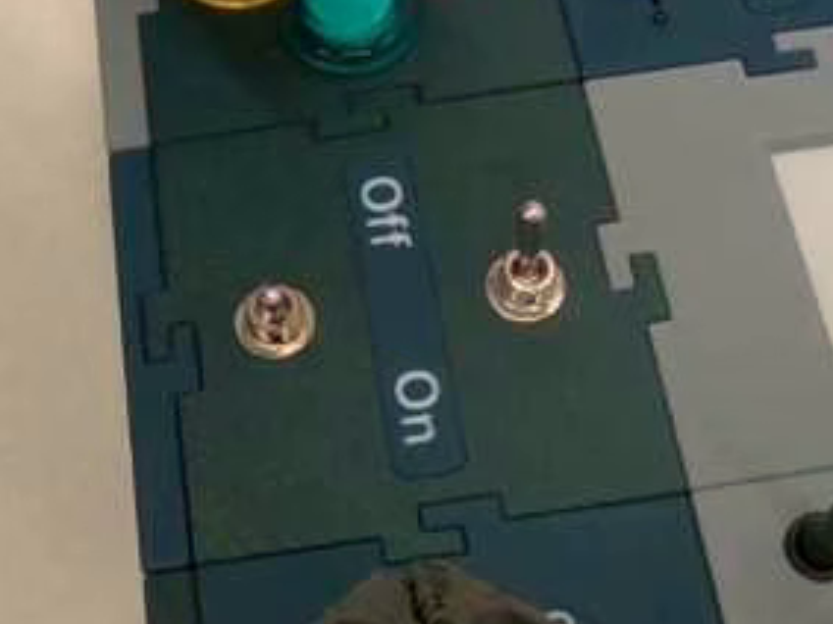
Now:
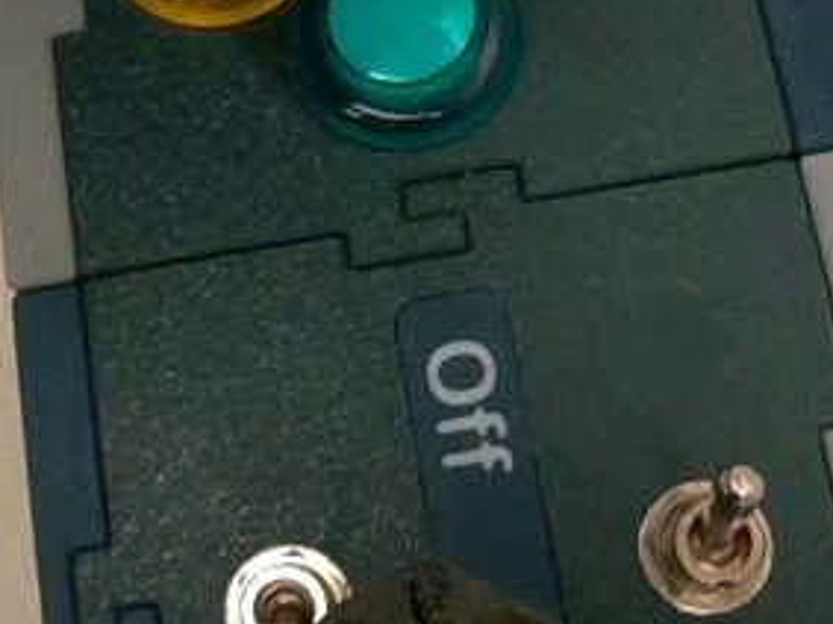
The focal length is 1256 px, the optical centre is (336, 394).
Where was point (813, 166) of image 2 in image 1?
[591, 86]
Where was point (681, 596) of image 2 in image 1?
[507, 305]
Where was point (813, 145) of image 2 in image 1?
[591, 75]
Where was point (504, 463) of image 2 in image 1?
[406, 242]
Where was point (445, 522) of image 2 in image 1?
[371, 274]
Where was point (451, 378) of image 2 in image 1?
[376, 196]
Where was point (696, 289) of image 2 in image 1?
[521, 151]
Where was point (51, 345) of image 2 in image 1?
[132, 182]
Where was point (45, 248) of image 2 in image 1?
[131, 128]
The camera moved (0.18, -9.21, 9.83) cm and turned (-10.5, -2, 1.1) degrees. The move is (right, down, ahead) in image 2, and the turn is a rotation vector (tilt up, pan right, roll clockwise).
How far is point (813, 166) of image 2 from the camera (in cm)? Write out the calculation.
Same point in image 1: (591, 86)
Lens distortion: small
With the camera's turn undone = (591, 86) rotated by (10.5, 2, -1.1) degrees = (647, -182)
Parallax in y = -182 - 166 = -348 px
Pixels from centre = -182 - 394 = -576 px
Depth = (focal length * move down - pixels from centre * move ahead) / parallax = (1256 * (-9.21) - (-576) * 9.83) / (-348) = (-11567.76 - (-5662.08)) / (-348) = -5905.68 / (-348) = 17.0 cm
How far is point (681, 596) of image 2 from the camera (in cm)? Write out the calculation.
Same point in image 1: (507, 305)
Lens distortion: small
With the camera's turn undone = (507, 305) rotated by (10.5, 2, -1.1) degrees = (554, 63)
Parallax in y = 63 - 596 = -533 px
Pixels from centre = 63 - 394 = -331 px
Depth = (focal length * move down - pixels from centre * move ahead) / parallax = (1256 * (-9.21) - (-331) * 9.83) / (-533) = (-11567.76 - (-3253.73)) / (-533) = -8314.03 / (-533) = 15.6 cm
